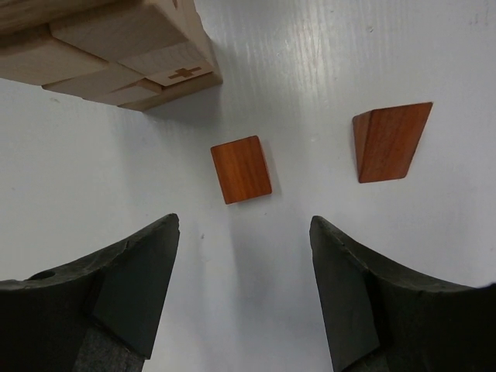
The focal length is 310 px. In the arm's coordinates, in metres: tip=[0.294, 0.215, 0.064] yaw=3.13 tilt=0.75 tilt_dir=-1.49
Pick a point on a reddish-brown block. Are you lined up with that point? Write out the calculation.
Reddish-brown block: pixel (242, 169)
Where the gripper would land, going straight down: (254, 201)
Gap right in the image ≈ -0.005 m
Gap up in the image ≈ 0.023 m
Image right, in the arm's axes = (cos(yaw), sin(yaw)) = (cos(3.13), sin(3.13)) = (-1.000, 0.012)
Image up, in the arm's axes = (-sin(yaw), cos(yaw)) = (-0.012, -1.000)
Move = gap right × image right + gap up × image up = -0.005 × (-1.000, 0.012) + 0.023 × (-0.012, -1.000) = (0.005, -0.023) m
New position = tip + move = (0.294, 0.215) + (0.005, -0.023) = (0.299, 0.192) m
Distance to move = √(0.005² + (-0.023)²) = 0.024 m
Lined up (within 0.02 m)? 0.024 ≥ 0.02, so no
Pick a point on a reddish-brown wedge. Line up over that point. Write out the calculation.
Reddish-brown wedge: pixel (389, 141)
Where the gripper would land, going straight down: (254, 201)
Gap right in the image ≈ 0.077 m
Gap up in the image ≈ 0.039 m
Image right, in the arm's axes = (cos(yaw), sin(yaw)) = (cos(3.13), sin(3.13)) = (-1.000, 0.012)
Image up, in the arm's axes = (-sin(yaw), cos(yaw)) = (-0.012, -1.000)
Move = gap right × image right + gap up × image up = 0.077 × (-1.000, 0.012) + 0.039 × (-0.012, -1.000) = (-0.077, -0.038) m
New position = tip + move = (0.294, 0.215) + (-0.077, -0.038) = (0.217, 0.177) m
Distance to move = √((-0.077)² + (-0.038)²) = 0.086 m
Lined up before the move (within 0.02 m)? 0.086 ≥ 0.02, so no
